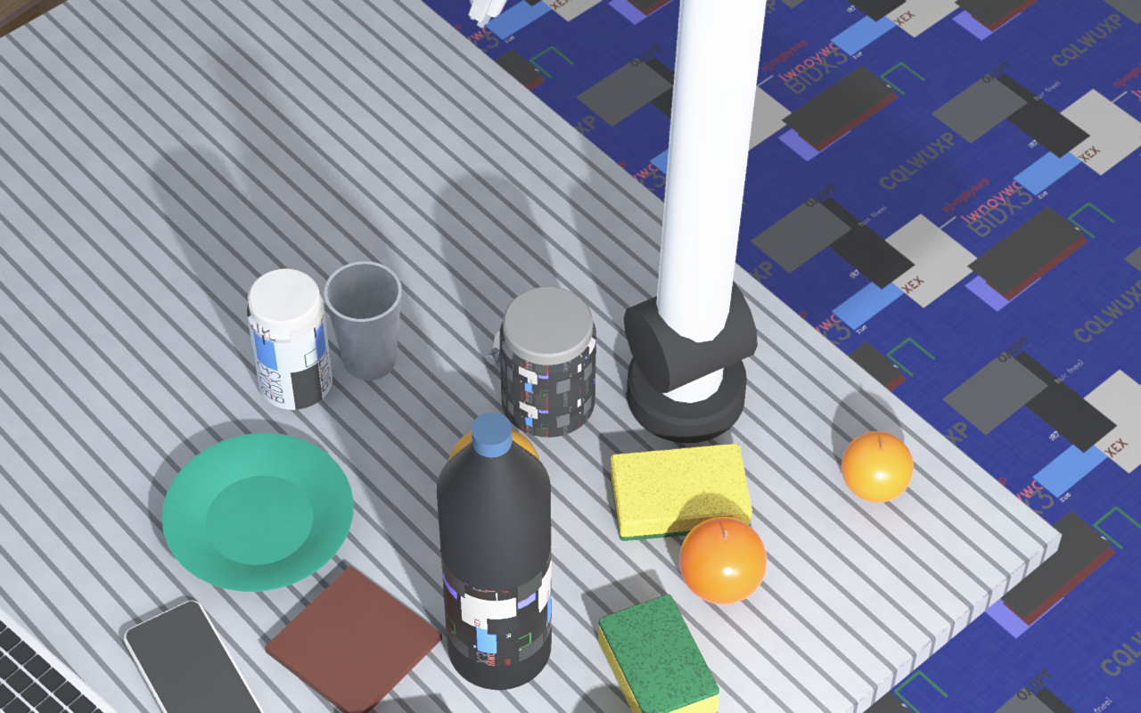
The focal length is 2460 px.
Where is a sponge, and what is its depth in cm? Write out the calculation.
Pixel: (677, 489)
Endpoints: (614, 498), (747, 486)
Apparent size = sqrt((747 - 614)^2 + (498 - 486)^2) = 134 px
Real size: about 11.7 cm
Distance from the camera = focal length * real size / apparent size = 2460 * 11.7 / 134 = 214.8 cm
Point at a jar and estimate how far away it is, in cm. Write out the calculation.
Pixel: (547, 362)
Endpoints: (547, 287), (547, 437)
Apparent size = 437 - 287 = 150 px
Real size: about 13.8 cm
Distance from the camera = focal length * real size / apparent size = 2460 * 13.8 / 150 = 226.3 cm
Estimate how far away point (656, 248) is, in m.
2.342
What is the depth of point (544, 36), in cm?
366.2
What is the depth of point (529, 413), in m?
2.175
